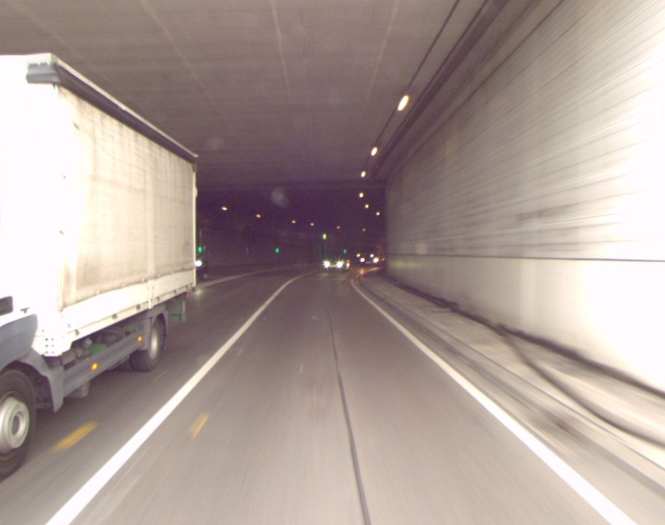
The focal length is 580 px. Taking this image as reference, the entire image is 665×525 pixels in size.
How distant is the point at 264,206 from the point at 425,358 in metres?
38.6

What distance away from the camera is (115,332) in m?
5.69

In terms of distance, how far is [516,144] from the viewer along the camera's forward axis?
9.56 m

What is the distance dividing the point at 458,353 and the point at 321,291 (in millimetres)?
12824

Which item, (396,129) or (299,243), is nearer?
(396,129)

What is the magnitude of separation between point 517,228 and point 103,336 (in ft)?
22.3

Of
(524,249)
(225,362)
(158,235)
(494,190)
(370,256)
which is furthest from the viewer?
(370,256)

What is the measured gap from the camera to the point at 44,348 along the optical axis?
4459 mm

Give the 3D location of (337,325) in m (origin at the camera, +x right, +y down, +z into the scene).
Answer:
(0.13, 1.35, 12.42)

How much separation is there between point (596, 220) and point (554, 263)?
136 centimetres

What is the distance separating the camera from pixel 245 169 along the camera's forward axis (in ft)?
86.1

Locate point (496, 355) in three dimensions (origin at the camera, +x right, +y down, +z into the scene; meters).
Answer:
(2.41, 1.37, 8.55)

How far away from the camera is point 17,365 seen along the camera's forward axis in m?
4.10

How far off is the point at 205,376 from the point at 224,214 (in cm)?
4046

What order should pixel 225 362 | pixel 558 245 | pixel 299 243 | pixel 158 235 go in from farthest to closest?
1. pixel 299 243
2. pixel 225 362
3. pixel 558 245
4. pixel 158 235

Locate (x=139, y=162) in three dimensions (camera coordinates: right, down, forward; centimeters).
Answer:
(-215, -112, 640)

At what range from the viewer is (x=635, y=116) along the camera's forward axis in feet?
19.9

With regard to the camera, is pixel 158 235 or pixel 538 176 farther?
pixel 538 176

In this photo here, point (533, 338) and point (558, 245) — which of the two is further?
point (533, 338)

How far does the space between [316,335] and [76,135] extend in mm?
7352

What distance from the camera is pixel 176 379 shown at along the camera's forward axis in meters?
7.60

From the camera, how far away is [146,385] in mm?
7183

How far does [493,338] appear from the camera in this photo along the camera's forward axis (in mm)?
10034
